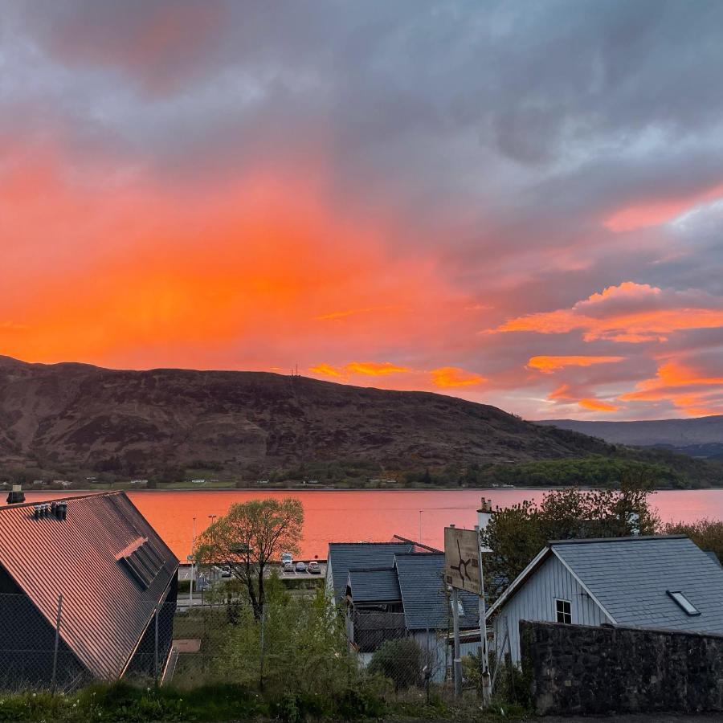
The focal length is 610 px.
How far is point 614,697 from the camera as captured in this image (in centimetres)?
1077

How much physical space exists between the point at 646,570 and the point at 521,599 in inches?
163

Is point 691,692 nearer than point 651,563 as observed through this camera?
Yes

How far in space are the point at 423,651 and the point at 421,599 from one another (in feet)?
25.0

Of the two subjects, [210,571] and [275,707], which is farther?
[210,571]

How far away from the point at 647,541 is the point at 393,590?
15934 mm

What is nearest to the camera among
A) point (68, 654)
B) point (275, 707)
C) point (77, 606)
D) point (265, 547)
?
point (275, 707)

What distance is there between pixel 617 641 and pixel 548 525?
63.0ft

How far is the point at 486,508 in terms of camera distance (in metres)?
37.5

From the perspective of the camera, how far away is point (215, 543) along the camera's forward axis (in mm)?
43656

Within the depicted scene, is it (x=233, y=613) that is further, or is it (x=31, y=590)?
(x=233, y=613)

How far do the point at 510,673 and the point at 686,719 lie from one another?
9.94 ft

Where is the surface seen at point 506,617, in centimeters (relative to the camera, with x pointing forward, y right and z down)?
(2111, 501, 885)

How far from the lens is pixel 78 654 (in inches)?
601

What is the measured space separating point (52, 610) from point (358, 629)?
53.6 ft

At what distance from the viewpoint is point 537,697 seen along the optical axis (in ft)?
34.7

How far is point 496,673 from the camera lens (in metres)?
12.3

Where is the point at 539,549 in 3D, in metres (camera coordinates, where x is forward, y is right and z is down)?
(26.97, 7.86, 8.28)

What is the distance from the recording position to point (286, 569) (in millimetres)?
74750

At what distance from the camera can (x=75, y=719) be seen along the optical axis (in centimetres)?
960

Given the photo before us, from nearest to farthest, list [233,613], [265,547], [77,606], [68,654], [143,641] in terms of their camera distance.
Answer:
1. [68,654]
2. [77,606]
3. [143,641]
4. [233,613]
5. [265,547]

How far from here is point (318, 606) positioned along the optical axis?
68.9 ft

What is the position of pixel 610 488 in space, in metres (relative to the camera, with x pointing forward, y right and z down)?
(33.69, 13.76, 6.98)
